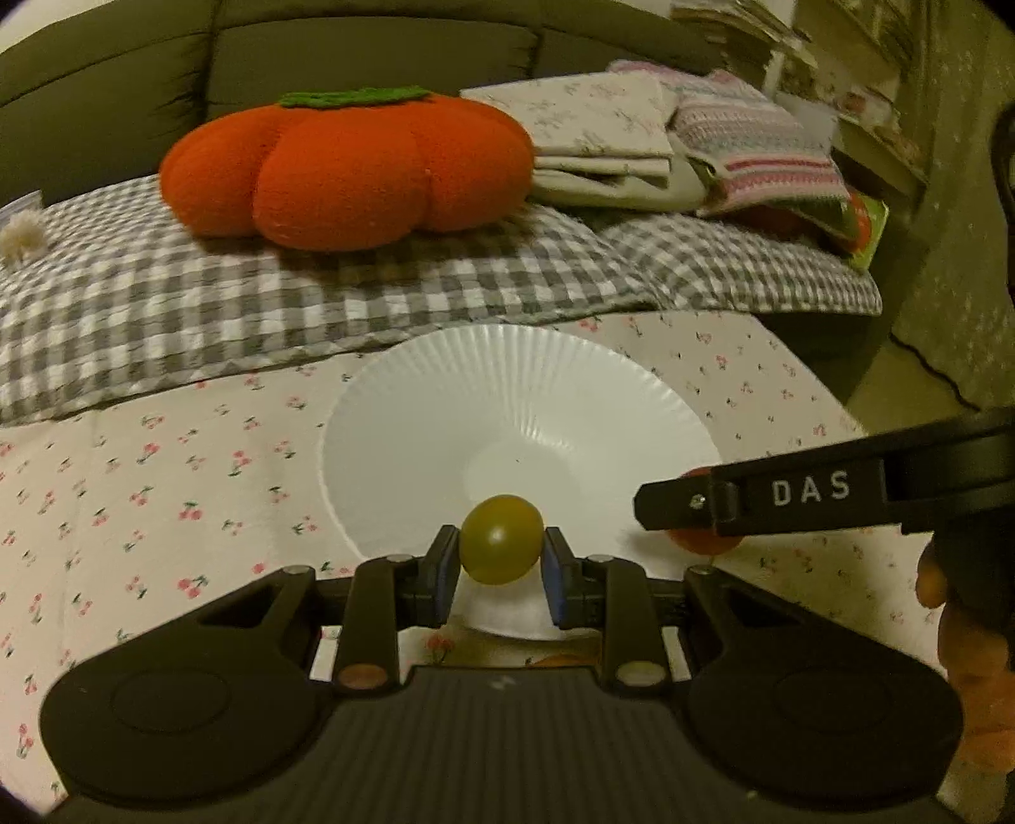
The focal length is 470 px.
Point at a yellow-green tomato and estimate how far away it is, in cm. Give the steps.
Position in the image: (502, 533)
Endpoints: (501, 495), (501, 584)
Size in the image = 584 - 495 = 89 px
Actual size: about 2.9 cm
Distance from the camera = focal length * actual size / size in the image = 470 * 2.9 / 89 = 15.3 cm
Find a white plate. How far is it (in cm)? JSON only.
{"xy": [460, 416], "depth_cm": 28.3}
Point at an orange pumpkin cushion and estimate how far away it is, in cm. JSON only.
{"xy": [315, 173], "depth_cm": 26.8}
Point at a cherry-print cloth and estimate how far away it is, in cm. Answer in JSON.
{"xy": [139, 510], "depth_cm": 21.1}
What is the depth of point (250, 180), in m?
0.27
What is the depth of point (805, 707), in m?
0.05
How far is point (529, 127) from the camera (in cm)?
53.4
